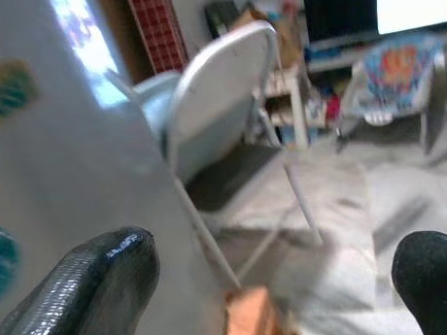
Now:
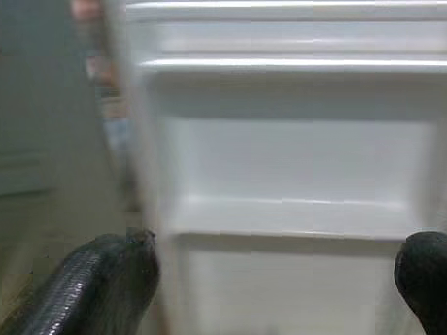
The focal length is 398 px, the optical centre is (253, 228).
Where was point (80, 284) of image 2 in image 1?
on the gripper
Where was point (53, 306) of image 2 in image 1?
on the gripper
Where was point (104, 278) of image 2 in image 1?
on the gripper
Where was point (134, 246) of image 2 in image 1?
on the gripper
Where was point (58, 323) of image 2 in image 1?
on the gripper
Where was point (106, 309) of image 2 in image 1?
on the gripper
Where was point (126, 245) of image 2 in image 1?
on the gripper
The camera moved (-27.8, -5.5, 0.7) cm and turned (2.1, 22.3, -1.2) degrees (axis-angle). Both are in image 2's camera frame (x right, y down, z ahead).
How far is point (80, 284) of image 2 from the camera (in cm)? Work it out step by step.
In image 1: it moves with the camera, so can't triangulate
Estimated depth: about 6.8 cm
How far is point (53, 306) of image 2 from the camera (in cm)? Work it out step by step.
In image 1: it moves with the camera, so can't triangulate
Estimated depth: about 6.4 cm
